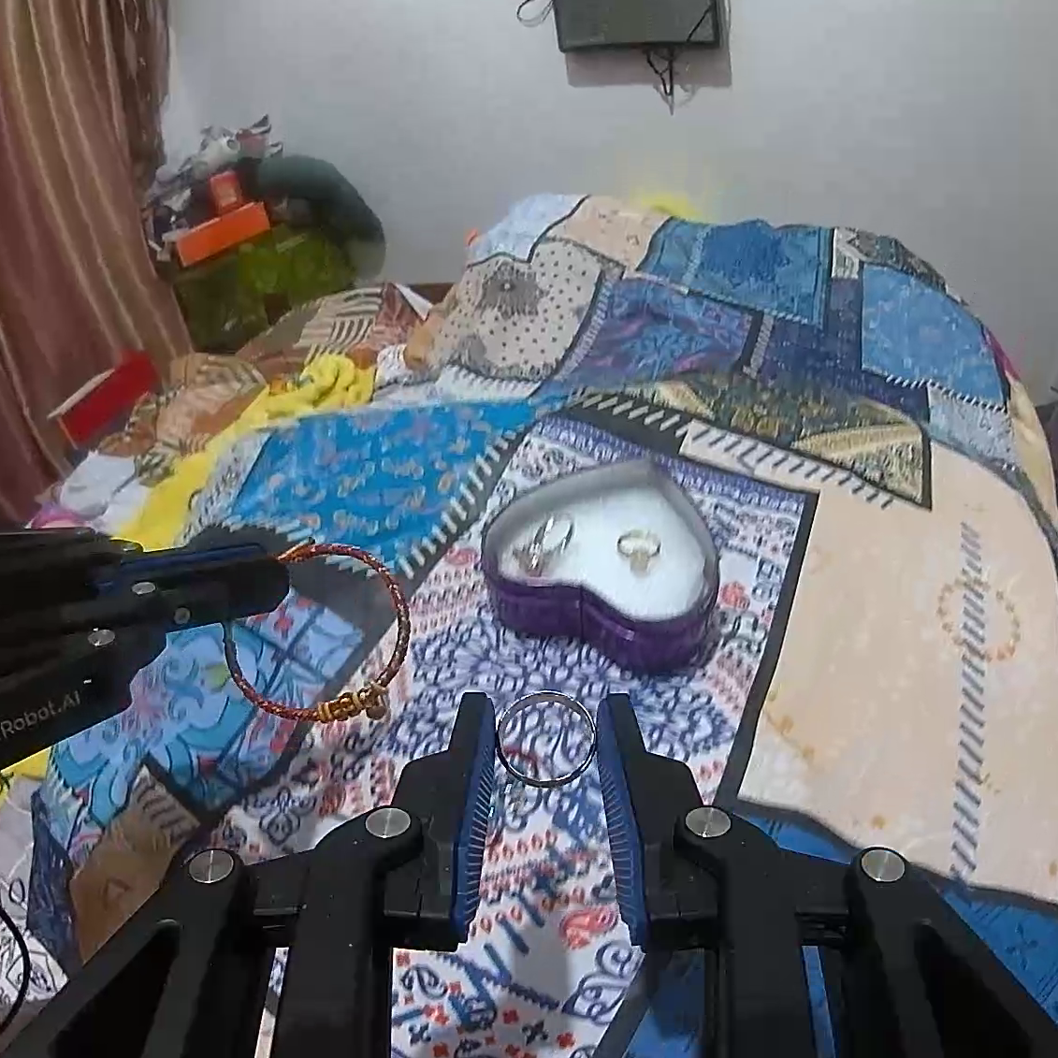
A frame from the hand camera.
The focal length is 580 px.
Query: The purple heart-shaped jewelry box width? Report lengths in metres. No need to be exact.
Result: 0.10
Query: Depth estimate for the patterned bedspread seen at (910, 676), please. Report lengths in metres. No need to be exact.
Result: 0.22
